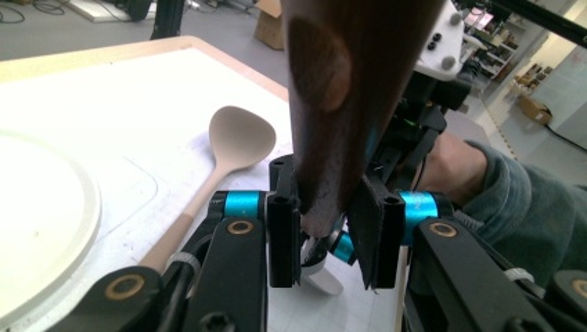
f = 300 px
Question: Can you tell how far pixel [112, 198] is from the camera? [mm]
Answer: 286 millimeters

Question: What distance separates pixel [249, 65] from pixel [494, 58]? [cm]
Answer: 492.6 centimeters

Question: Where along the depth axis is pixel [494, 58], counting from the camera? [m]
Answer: 5.209 meters

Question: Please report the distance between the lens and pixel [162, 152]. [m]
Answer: 0.357 meters

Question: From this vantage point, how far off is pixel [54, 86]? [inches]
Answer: 14.5 inches

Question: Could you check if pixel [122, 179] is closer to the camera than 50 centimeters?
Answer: yes

